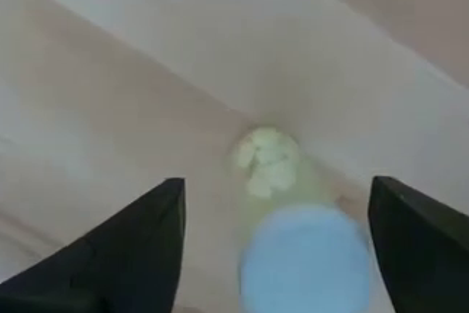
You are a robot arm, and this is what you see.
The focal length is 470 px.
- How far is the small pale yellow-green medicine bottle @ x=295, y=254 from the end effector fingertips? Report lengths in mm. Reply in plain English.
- That's about 20 mm.
